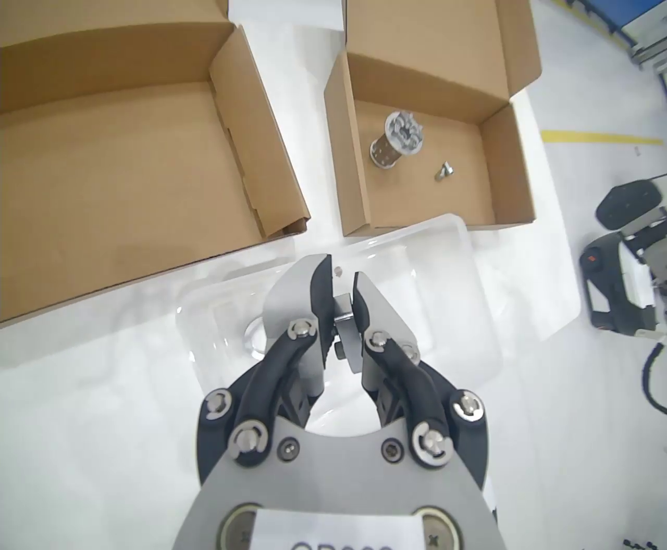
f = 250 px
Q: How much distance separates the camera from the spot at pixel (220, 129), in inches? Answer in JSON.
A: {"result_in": 11}
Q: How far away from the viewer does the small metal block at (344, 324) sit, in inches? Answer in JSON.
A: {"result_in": 5}
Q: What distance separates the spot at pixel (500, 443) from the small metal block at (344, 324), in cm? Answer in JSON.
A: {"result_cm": 161}
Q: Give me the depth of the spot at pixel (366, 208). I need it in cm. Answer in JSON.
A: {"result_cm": 27}
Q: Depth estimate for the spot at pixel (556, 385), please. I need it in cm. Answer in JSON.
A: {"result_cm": 139}
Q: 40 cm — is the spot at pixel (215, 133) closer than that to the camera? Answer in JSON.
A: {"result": true}
